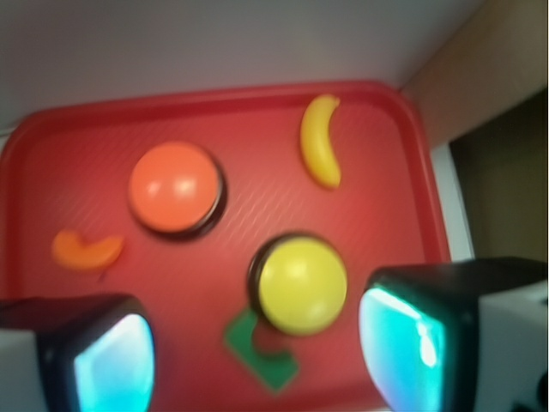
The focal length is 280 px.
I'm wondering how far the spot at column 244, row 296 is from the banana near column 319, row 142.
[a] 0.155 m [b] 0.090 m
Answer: [a]
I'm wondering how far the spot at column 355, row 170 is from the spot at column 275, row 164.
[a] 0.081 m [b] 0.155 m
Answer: [a]
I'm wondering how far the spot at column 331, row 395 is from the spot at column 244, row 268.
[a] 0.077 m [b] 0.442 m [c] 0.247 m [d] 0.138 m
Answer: [d]
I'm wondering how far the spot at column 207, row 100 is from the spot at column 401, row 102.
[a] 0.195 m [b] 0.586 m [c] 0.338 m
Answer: [a]
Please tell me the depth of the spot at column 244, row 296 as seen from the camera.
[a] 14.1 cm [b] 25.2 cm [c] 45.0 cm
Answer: [b]
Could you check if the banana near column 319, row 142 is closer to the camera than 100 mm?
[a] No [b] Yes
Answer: [a]
